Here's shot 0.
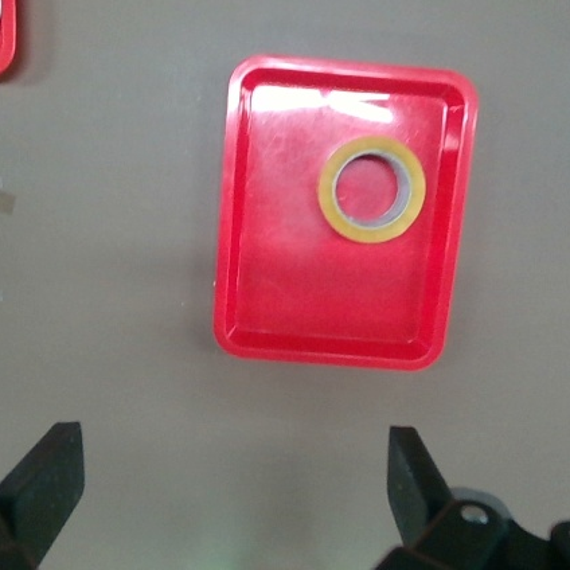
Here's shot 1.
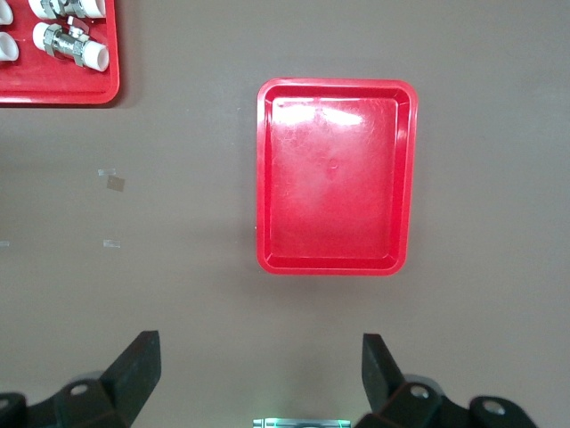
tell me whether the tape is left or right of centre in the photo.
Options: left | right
left
